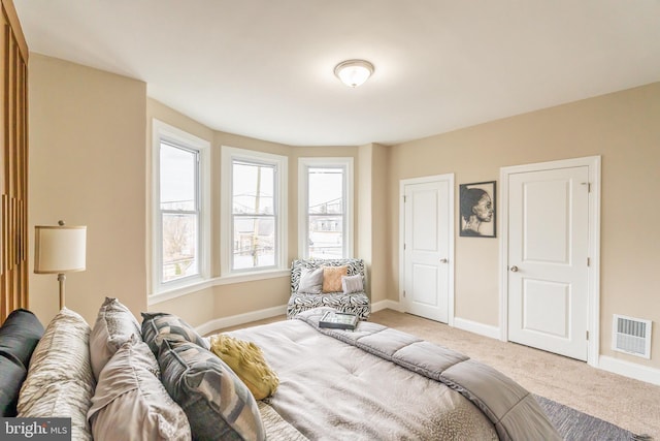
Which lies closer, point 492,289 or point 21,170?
point 21,170

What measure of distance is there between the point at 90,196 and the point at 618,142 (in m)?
4.56

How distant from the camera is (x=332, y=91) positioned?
9.39 feet

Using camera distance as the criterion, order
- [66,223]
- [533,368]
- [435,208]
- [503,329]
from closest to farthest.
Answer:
[66,223] → [533,368] → [503,329] → [435,208]

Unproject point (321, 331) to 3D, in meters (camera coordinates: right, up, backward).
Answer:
(-0.06, -0.76, -2.14)

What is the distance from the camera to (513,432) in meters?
1.33

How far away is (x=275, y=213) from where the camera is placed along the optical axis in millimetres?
4656

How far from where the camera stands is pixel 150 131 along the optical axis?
305 cm

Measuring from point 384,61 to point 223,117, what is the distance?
2024mm

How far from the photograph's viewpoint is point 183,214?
359 cm

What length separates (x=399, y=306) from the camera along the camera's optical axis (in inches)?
189

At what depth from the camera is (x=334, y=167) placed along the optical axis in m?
4.95

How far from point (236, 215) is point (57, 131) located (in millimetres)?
2218

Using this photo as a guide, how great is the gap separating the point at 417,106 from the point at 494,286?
230 cm

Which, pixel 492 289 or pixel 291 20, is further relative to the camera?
pixel 492 289

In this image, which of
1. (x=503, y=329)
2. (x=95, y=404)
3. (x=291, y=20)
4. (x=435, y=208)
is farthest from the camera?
(x=435, y=208)

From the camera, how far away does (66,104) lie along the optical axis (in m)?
2.29

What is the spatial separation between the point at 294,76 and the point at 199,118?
1.57m

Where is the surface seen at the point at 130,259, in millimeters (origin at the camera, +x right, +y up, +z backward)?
(-1642, -322, -2557)

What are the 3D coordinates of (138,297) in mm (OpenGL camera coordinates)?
(-1597, -646, -2594)

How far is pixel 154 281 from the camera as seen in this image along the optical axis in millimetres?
3137

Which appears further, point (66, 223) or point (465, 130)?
point (465, 130)

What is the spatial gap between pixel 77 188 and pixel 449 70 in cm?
299
